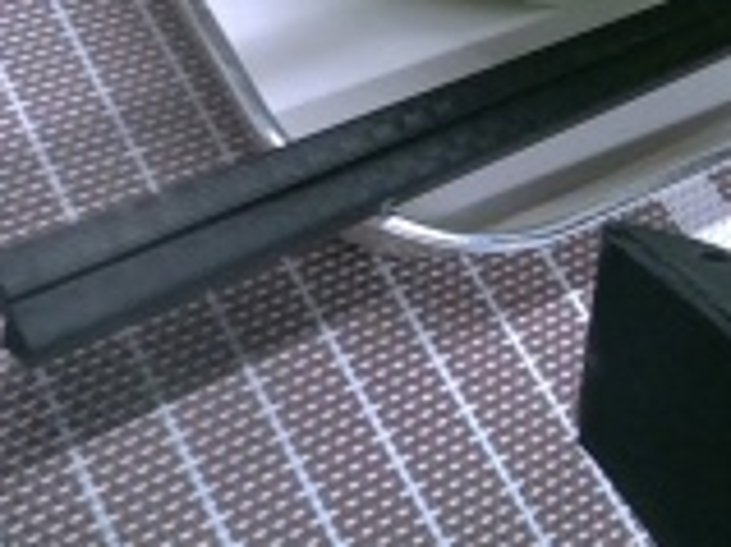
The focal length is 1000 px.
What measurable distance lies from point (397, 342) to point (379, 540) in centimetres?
2.7

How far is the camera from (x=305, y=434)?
0.432ft

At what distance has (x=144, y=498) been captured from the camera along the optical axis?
0.121 meters

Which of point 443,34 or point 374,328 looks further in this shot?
point 443,34

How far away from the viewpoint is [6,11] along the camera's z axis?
0.143m

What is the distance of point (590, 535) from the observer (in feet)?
0.459

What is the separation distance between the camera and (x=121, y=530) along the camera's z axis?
0.388ft

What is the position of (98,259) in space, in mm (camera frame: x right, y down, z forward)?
(-28, -1, 103)

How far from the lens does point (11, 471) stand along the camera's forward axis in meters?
0.116

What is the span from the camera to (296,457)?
13.0cm

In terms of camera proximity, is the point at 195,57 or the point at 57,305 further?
the point at 195,57

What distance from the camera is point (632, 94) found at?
0.483 ft

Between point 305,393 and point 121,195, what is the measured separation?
37 mm

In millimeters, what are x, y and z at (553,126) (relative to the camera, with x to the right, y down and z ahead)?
(24, -20, 138)

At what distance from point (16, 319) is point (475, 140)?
64mm
